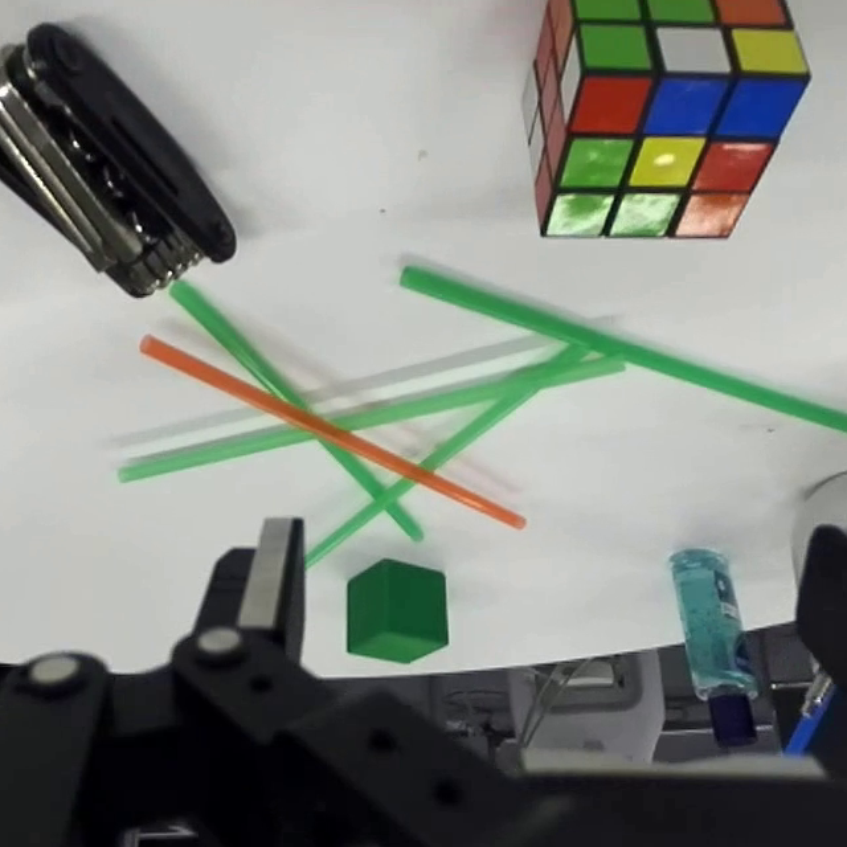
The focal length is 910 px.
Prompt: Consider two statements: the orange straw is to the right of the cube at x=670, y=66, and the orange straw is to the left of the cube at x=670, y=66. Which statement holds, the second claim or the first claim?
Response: The second claim

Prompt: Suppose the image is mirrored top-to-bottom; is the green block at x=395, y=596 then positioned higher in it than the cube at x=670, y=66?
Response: Yes

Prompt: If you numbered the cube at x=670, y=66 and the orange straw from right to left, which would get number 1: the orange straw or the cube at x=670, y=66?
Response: The cube

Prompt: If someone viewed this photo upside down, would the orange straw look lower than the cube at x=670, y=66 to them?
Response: No

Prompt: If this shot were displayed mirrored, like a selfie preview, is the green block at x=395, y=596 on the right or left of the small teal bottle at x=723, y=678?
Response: Right

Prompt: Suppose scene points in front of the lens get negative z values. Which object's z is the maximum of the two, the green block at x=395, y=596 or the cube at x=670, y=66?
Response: The cube

